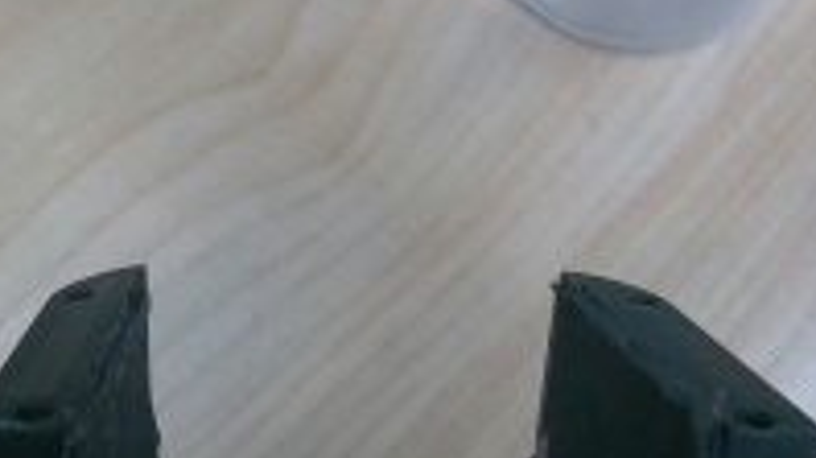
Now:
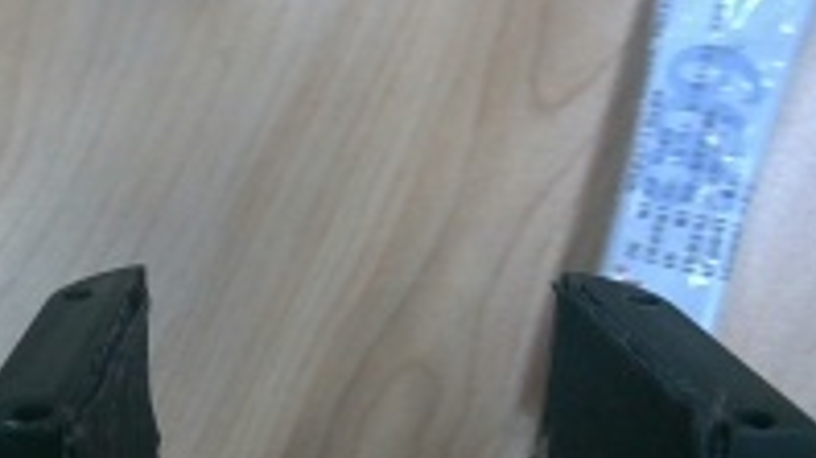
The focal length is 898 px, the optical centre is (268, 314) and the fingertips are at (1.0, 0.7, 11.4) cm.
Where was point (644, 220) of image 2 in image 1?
out of view
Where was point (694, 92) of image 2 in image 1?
out of view
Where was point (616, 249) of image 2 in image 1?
out of view
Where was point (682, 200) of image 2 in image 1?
out of view
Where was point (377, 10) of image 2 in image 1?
[757, 118]
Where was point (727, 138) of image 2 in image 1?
out of view
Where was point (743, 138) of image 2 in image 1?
out of view
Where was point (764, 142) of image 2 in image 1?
out of view
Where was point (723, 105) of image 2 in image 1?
out of view
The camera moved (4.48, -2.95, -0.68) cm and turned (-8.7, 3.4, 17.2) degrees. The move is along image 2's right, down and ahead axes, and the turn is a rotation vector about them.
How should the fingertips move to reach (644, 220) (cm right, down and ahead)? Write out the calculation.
In image 1: out of view, so can't triangulate
Estimated depth ≈ 15.0 cm
Right of the camera = (x − centre x) × depth / focal length = (644 − 268) × 15.0 / 898 = 6.3 cm
Down from the camera = (y − centre y) × depth / focal length = (220 − 314) × 15.0 / 898 = -1.6 cm
From the fingertips = (right, down, depth) − fingertips = (6.3, -1.6, 15.0) − (1.0, 0.7, 11.4) = (5.3, -2.3, 3.6) cm
Between the fingers? no
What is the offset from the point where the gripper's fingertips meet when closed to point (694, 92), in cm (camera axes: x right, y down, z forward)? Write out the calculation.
In image 1: out of view, so can't triangulate
Estimated depth ≈ 15.5 cm
Right of the camera = (x − centre x) × depth / focal length = (694 − 268) × 15.5 / 898 = 7.4 cm
Down from the camera = (y − centre y) × depth / focal length = (92 − 314) × 15.5 / 898 = -3.8 cm
From the fingertips = (right, down, depth) − fingertips = (7.4, -3.8, 15.5) − (1.0, 0.7, 11.4) = (6.4, -4.5, 4.1) cm
Between the fingers? no
